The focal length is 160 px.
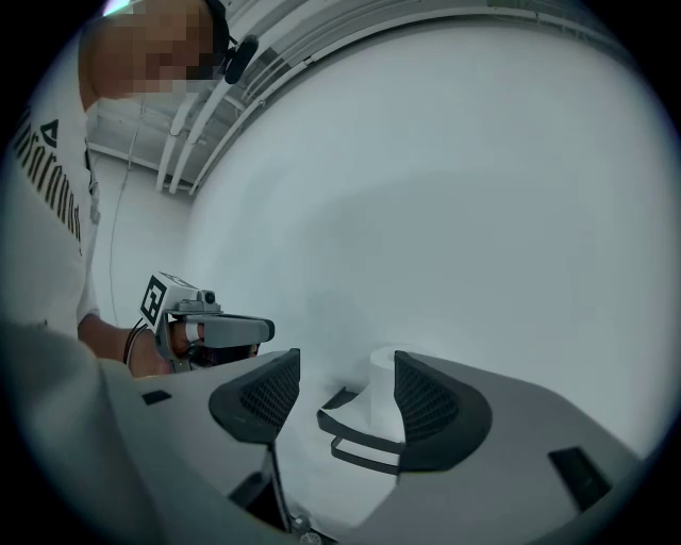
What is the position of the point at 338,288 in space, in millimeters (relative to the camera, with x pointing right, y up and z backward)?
(-6, -34, -311)

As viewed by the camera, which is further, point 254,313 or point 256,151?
point 256,151

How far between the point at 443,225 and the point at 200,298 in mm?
395

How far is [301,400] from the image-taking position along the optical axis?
320 mm

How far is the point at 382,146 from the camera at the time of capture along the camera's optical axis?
303 mm

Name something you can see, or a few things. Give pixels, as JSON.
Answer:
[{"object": "roll", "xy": [380, 386]}]

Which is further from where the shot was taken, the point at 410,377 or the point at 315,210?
the point at 315,210

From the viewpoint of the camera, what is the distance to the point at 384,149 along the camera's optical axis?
0.983ft

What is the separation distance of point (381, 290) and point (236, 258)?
0.550 m

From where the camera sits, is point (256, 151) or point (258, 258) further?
point (256, 151)

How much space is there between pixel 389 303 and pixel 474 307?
0.434 ft

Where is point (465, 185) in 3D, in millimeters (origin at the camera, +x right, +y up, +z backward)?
(212, 148, -215)

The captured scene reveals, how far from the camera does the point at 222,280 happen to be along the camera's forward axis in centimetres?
59.5

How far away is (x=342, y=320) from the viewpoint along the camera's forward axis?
298mm

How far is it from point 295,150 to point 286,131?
201 millimetres

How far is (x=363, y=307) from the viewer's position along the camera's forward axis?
282mm

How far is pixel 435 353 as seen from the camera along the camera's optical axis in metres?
0.212

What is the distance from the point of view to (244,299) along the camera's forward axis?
0.481 metres
